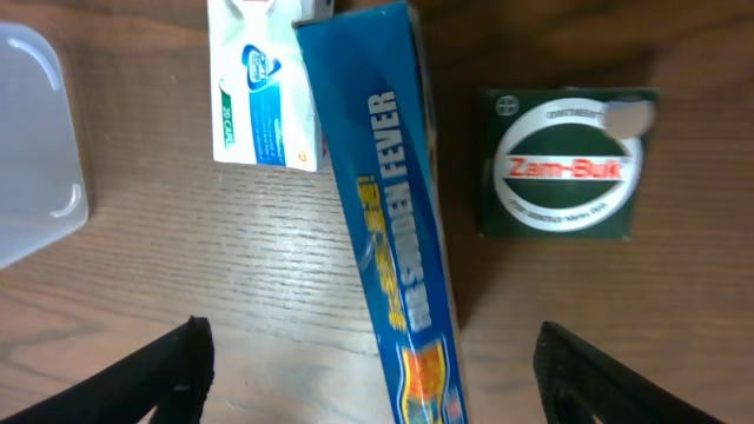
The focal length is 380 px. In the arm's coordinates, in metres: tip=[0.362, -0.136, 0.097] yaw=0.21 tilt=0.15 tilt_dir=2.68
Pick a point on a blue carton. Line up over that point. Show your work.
Blue carton: pixel (362, 45)
Spot straight below the gripper: (375, 336)
Error right in the picture ≈ -0.003 m
Error up in the picture ≈ 0.071 m
Picture right, in the arm's axes = (cos(yaw), sin(yaw)) = (cos(0.21), sin(0.21)) = (0.978, 0.208)
Picture up, in the arm's axes = (-sin(yaw), cos(yaw)) = (-0.208, 0.978)
Move = error right × picture right + error up × picture up = -0.003 × (0.978, 0.208) + 0.071 × (-0.208, 0.978) = (-0.018, 0.069) m
Goal = tip + move = (0.362, -0.136) + (-0.018, 0.069) = (0.344, -0.067) m
Distance to move = √((-0.018)² + 0.069²) = 0.071 m
Lined up before moving (within 0.02 m)? 0.071 ≥ 0.02, so no
